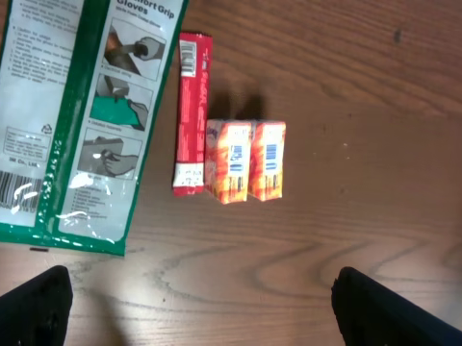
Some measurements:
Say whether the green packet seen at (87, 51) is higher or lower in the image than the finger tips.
Higher

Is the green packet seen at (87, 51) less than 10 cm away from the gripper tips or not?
No

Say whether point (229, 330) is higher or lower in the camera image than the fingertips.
Lower

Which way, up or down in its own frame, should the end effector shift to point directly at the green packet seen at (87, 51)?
Up

